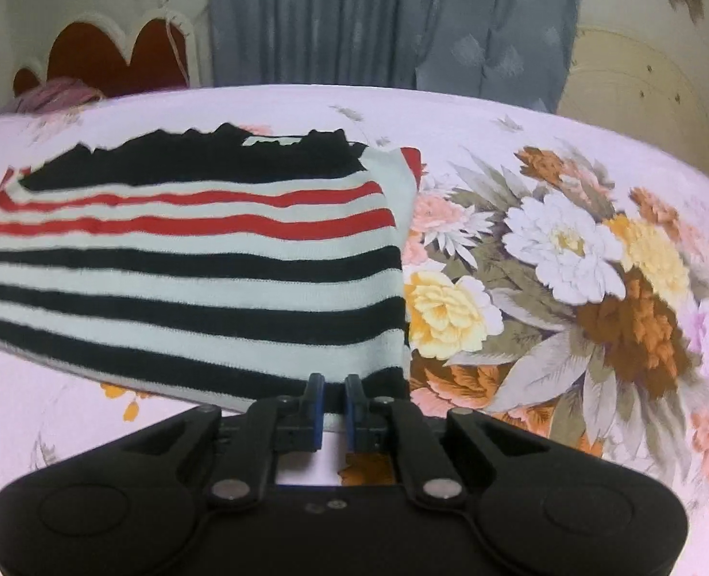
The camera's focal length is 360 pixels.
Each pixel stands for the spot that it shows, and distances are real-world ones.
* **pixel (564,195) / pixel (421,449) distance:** 369 mm
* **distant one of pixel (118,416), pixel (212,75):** pixel (212,75)
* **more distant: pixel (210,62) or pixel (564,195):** pixel (210,62)
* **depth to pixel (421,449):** 72 mm
